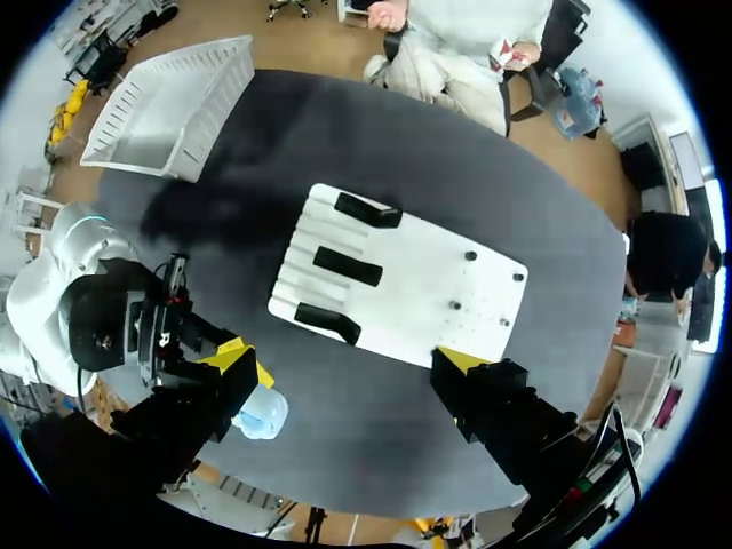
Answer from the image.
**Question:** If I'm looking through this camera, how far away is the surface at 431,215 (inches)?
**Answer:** 10.8

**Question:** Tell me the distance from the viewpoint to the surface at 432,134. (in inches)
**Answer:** 11.0

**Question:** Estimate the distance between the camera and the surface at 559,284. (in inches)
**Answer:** 10.6

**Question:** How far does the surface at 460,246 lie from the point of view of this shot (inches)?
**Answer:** 10.5

